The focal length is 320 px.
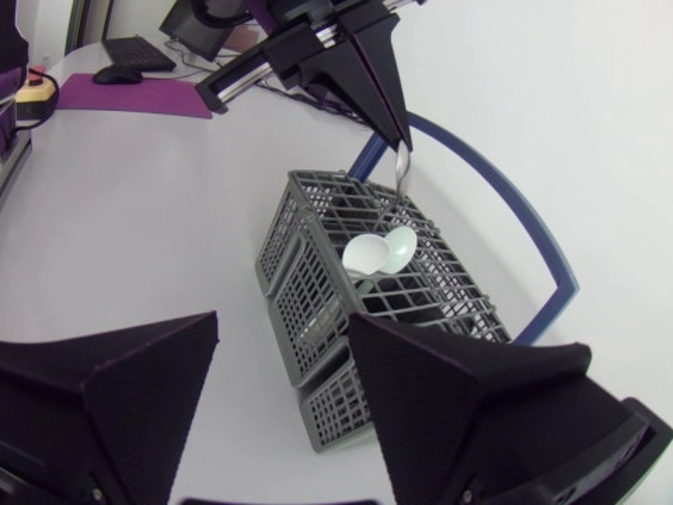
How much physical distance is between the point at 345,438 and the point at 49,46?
2934 millimetres

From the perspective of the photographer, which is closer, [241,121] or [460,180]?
[241,121]

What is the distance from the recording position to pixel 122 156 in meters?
0.365

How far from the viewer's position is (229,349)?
0.254m

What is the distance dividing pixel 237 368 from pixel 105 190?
26.9 centimetres

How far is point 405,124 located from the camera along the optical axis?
17.2 cm

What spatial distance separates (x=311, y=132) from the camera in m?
0.733

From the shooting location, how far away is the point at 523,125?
609 mm

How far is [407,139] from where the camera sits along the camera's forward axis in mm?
177

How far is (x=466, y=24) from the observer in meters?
0.669

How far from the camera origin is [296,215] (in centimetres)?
25.7

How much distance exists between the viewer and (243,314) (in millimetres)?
287

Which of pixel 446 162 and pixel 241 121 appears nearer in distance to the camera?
pixel 241 121

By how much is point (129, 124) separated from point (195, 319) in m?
0.520

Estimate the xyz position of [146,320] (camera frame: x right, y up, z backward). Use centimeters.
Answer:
(-15.9, -6.1, -23.2)

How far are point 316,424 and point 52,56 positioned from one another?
9.608ft

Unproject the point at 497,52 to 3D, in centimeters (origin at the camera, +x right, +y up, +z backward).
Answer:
(43.3, 49.1, -62.1)

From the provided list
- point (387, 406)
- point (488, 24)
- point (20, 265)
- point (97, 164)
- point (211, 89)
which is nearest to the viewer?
point (387, 406)

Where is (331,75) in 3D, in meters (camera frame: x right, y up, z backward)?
(0.000, 0.093, -0.150)

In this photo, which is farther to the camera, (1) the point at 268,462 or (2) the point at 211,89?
(1) the point at 268,462

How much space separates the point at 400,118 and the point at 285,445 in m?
0.243

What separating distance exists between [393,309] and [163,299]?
0.199 metres

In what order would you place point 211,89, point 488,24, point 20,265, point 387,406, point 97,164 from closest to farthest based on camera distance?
1. point 387,406
2. point 211,89
3. point 20,265
4. point 97,164
5. point 488,24
